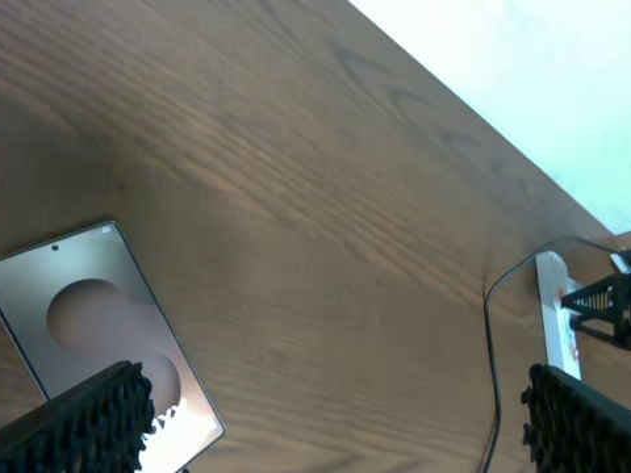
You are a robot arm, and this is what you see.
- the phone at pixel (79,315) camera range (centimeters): 27
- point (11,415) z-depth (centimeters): 24
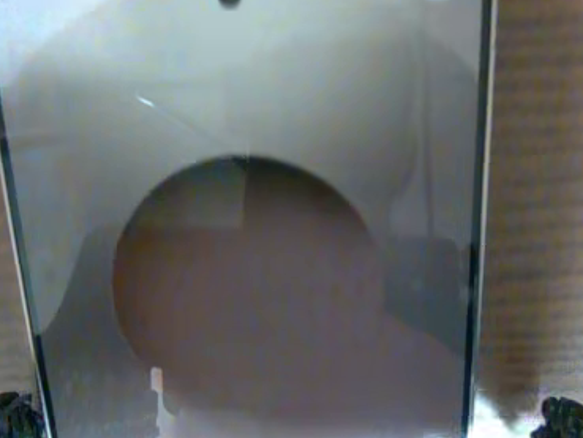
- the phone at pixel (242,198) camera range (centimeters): 8
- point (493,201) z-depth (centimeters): 9
